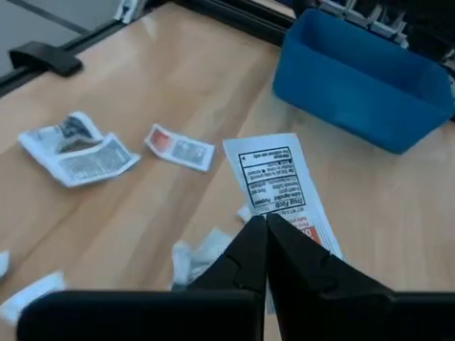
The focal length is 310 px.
Consider the white packet. Is the blue bin at pixel (368, 59) to its right or its left in the image?
A. left B. right
-> B
From this view, does the blue bin at pixel (368, 59) appear wider than 0.3 meters?
A. Yes B. No
-> B
Using the white packet as the anchor, which vertical direction in the image is the blue bin at pixel (368, 59)? Pick up or down.
A. up B. down
-> A
Does sliding the white packet across to the blue bin at pixel (368, 59) bring it closer to the camera or take it farther from the camera?
A. farther B. closer
-> A
